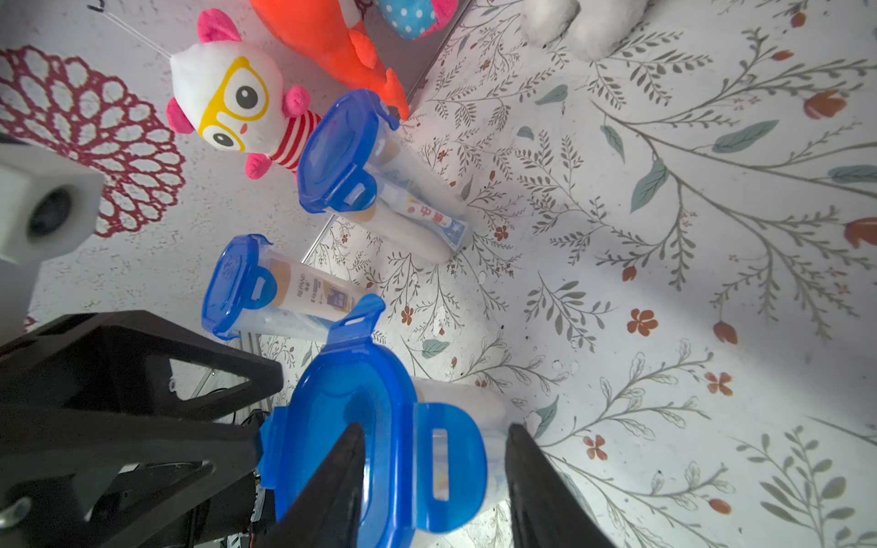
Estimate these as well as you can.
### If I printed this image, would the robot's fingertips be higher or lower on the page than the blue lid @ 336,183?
Lower.

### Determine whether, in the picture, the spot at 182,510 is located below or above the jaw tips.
Below.

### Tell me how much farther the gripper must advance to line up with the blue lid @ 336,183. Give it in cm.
13.6 cm.

